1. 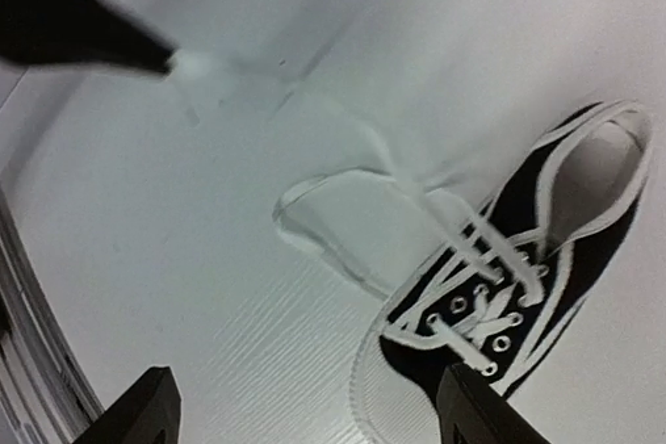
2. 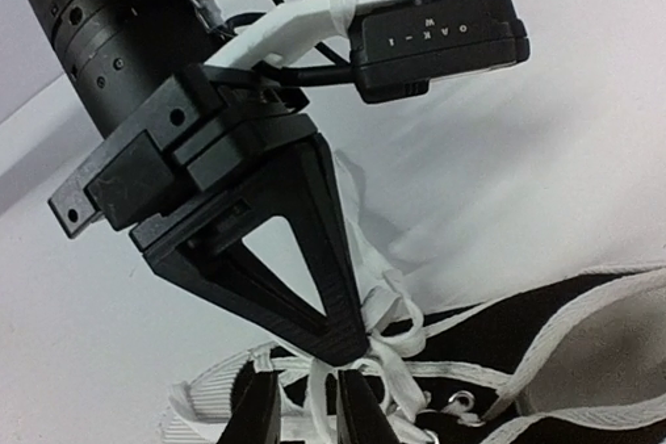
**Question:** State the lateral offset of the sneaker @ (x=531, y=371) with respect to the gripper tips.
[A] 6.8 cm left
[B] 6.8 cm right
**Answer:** B

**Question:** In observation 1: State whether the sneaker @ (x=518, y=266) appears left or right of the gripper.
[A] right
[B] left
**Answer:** A

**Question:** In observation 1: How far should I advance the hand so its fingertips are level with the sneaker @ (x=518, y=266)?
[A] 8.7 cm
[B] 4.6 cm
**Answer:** A

